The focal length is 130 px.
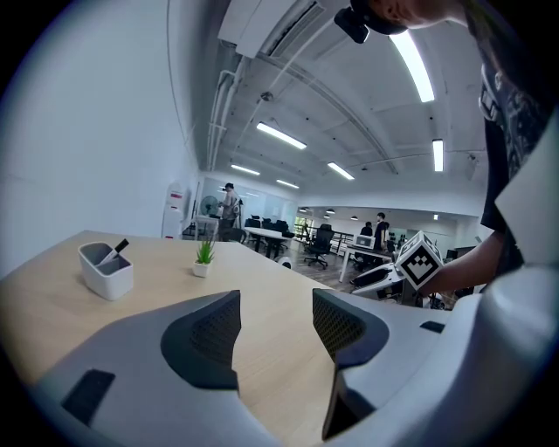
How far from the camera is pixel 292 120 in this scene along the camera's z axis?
116.69 inches

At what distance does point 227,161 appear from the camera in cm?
510.1

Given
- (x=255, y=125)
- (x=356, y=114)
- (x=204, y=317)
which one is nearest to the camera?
(x=204, y=317)

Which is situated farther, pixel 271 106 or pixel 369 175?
pixel 369 175

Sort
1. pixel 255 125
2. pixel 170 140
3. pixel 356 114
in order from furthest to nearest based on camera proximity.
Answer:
pixel 255 125 → pixel 356 114 → pixel 170 140

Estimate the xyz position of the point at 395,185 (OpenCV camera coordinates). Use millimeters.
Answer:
(4226, -1420, 3763)

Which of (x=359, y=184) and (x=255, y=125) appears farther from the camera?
(x=359, y=184)

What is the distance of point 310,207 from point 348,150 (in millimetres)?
2596

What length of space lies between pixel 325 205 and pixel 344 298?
563.1 centimetres

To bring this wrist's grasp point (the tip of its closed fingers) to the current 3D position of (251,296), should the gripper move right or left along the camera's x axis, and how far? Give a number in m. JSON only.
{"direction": "left", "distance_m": 0.084}

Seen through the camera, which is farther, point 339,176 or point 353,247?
point 339,176

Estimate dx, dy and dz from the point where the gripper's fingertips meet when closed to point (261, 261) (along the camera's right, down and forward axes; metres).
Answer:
(-0.098, 0.141, 0.564)

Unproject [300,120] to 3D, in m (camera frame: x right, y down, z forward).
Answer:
(0.560, -2.748, 2.904)

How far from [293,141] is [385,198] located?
392.7 cm

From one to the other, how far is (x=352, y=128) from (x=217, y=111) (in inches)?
123.44

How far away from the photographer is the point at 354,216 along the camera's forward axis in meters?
4.962

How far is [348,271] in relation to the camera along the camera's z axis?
10.837 ft

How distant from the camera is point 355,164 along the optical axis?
4.254m

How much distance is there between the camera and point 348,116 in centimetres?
213.0

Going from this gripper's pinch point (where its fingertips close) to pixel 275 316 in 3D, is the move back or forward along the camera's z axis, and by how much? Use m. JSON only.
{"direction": "forward", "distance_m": 0.166}

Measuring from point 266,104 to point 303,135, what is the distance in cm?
145.9

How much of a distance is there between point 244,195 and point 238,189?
1.120 ft

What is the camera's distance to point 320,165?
5.079 metres

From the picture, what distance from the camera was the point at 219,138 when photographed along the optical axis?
2.910 m

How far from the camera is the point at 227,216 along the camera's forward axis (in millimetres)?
3133

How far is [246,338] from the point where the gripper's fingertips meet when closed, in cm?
19.1

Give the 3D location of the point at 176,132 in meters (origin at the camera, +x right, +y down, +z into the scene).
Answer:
(-1.566, -1.426, 1.478)
